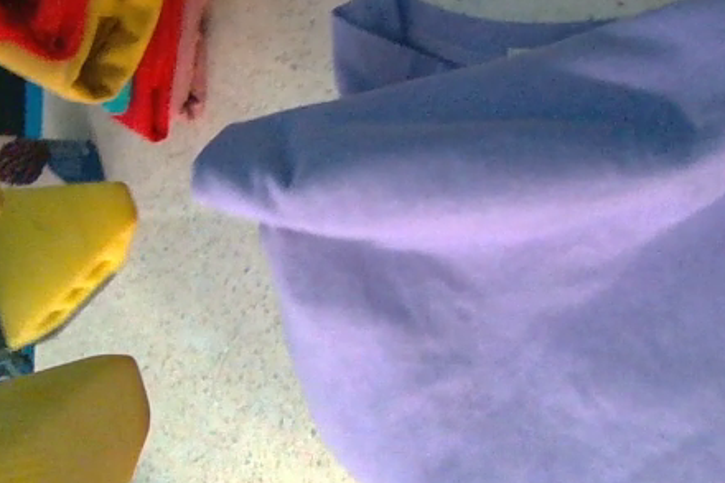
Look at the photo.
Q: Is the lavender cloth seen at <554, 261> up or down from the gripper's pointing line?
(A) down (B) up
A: A
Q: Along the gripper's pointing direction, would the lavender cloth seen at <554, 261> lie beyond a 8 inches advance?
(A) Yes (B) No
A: B
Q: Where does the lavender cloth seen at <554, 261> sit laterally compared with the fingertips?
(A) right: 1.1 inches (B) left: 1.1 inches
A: A
